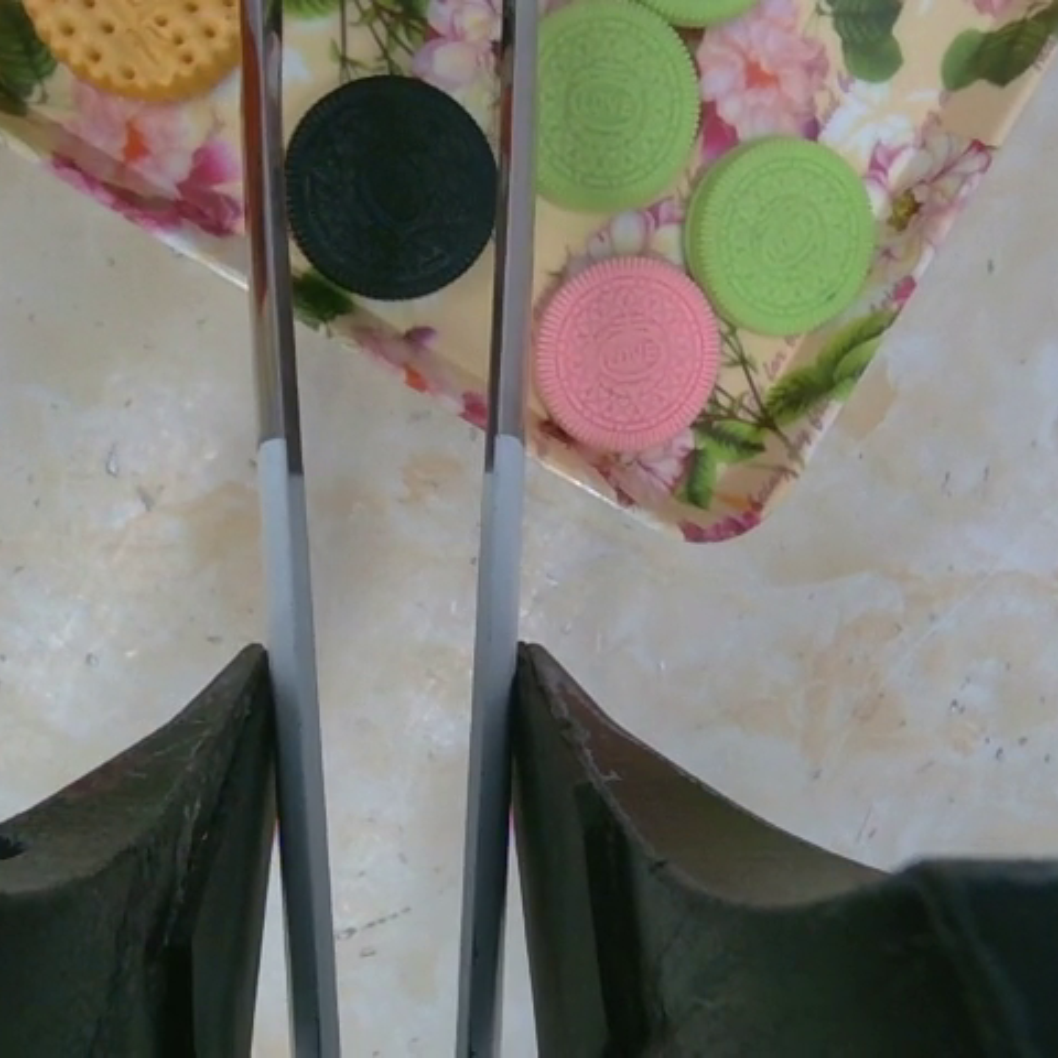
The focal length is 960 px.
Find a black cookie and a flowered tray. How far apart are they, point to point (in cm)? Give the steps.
Black cookie: pixel (389, 164), depth ≈ 19.9 cm
Flowered tray: pixel (895, 78), depth ≈ 22.4 cm
Gap in the image plane ≈ 12.3 cm
Depth gap = 22.4 − 19.9 = 2.5 cm
Distance = √(gap in the image plane² + depth gap²) = √(12.3² + 2.5²) = 12.6 cm
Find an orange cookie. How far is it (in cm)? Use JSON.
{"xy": [148, 49], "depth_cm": 19.1}
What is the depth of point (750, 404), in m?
0.233
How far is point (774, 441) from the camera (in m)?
0.227
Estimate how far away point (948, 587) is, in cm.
25.2
